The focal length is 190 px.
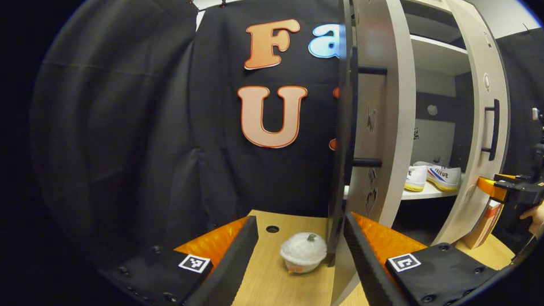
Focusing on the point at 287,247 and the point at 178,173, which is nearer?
the point at 287,247

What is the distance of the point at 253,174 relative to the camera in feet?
2.874

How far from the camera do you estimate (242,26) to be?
0.703 m

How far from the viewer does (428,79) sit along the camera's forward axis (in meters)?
0.457

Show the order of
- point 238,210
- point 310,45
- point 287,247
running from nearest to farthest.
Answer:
1. point 287,247
2. point 310,45
3. point 238,210

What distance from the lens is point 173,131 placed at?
696mm

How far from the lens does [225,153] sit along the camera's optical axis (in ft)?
2.921

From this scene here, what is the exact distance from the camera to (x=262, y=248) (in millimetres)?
610

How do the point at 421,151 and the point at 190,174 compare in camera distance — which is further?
the point at 190,174

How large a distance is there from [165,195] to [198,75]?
61.9cm

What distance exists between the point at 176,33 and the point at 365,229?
0.960 metres

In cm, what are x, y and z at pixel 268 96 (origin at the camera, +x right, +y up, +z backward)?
(-2.1, 27.5, -75.4)

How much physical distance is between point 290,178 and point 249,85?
0.513 m

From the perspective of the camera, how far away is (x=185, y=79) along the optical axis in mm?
709

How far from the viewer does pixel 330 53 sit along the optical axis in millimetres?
624

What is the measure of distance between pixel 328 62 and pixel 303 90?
17.1cm

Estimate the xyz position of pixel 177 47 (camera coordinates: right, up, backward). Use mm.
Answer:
(-453, 512, -613)

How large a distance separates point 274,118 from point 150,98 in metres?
0.533

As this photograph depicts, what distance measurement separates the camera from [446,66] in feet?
1.087

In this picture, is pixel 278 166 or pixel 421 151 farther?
pixel 278 166

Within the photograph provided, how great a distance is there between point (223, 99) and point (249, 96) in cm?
14.5

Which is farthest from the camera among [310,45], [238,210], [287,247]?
[238,210]

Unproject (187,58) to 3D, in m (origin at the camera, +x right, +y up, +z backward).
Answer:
(-0.420, 0.482, -0.685)
